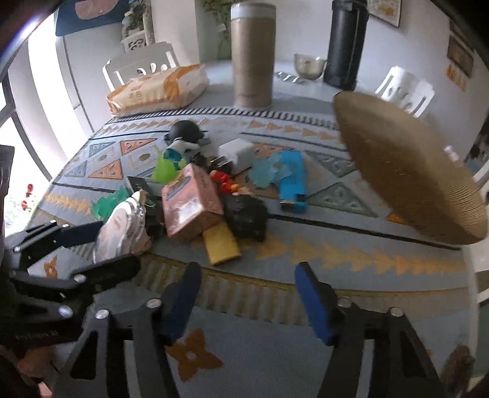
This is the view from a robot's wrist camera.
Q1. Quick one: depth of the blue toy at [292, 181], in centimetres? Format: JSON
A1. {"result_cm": 16.8}

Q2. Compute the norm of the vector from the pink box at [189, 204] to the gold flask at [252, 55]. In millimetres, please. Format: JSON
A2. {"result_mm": 248}

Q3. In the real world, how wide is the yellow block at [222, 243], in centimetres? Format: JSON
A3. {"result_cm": 2.3}

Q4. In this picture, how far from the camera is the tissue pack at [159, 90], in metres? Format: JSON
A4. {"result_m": 0.256}

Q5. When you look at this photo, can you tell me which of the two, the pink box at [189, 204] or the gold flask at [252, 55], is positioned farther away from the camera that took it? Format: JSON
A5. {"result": "gold flask"}

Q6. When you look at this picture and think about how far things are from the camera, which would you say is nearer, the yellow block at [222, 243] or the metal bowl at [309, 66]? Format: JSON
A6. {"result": "yellow block"}

